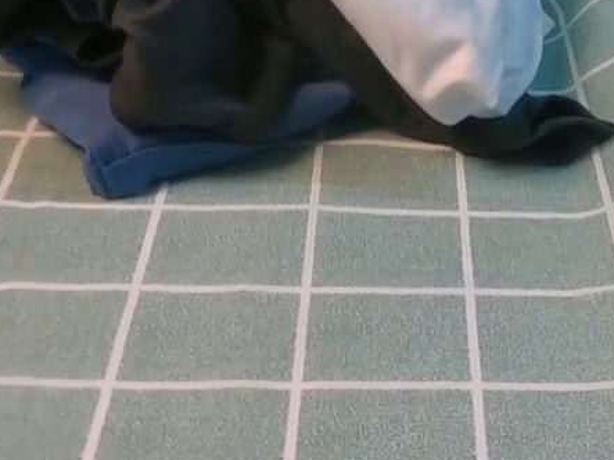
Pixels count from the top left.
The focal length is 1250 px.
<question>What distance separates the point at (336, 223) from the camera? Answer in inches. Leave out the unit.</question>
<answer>15</answer>
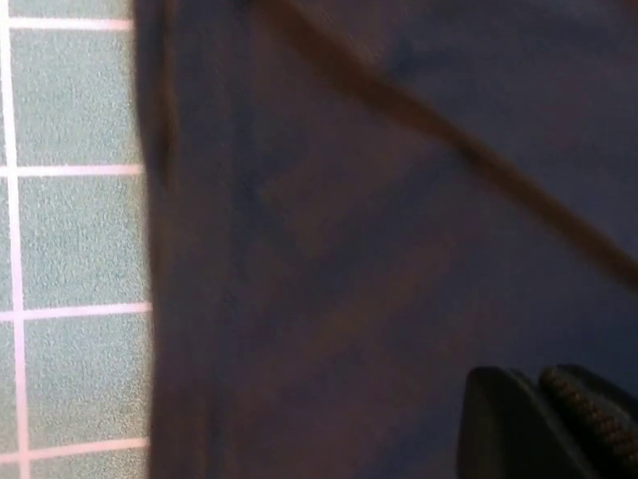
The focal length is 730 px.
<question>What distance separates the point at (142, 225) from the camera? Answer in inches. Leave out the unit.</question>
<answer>8</answer>
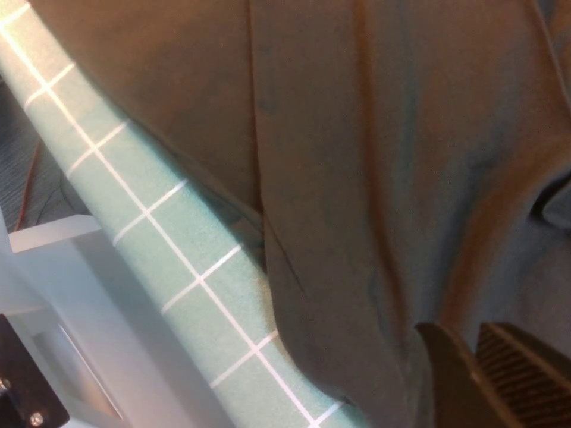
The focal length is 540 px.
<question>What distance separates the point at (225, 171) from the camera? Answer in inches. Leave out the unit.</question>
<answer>12</answer>
